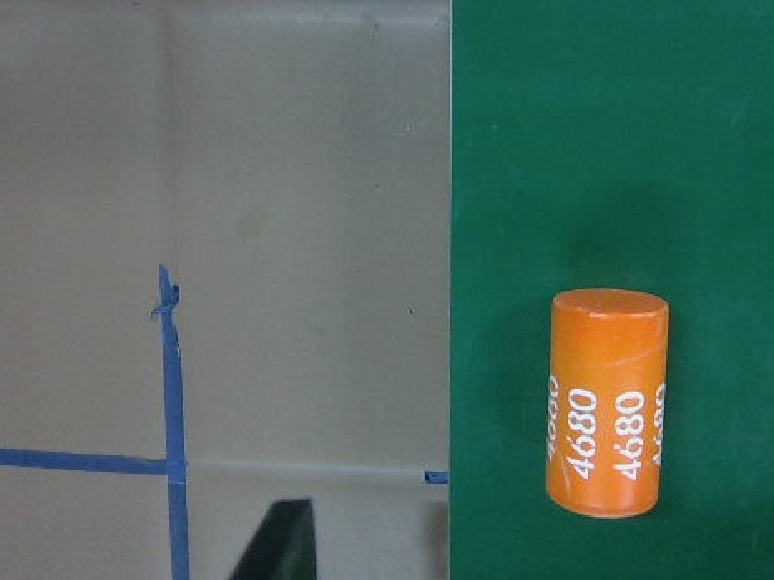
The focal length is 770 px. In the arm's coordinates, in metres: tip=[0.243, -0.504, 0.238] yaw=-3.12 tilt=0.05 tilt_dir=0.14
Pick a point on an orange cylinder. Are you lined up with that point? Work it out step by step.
Orange cylinder: at (608, 331)
Where the gripper would land: (536, 335)
Offset right in the picture ≈ 0.026 m
Offset up in the picture ≈ 0.009 m
Picture right, in the arm's axes = (cos(yaw), sin(yaw)) = (cos(-3.12), sin(-3.12)) = (-1.000, -0.022)
Picture up, in the arm's axes = (-sin(yaw), cos(yaw)) = (0.022, -1.000)
Move = offset right * picture right + offset up * picture up = 0.026 * (-1.000, -0.022) + 0.009 * (0.022, -1.000) = (-0.026, -0.010) m
Goal = tip + move = (0.243, -0.504) + (-0.026, -0.010) = (0.217, -0.514) m
Length of the move = sqrt((-0.026)^2 + (-0.010)^2) = 0.028 m
Lined up (within 0.02 m)? 0.028 >= 0.02, so no
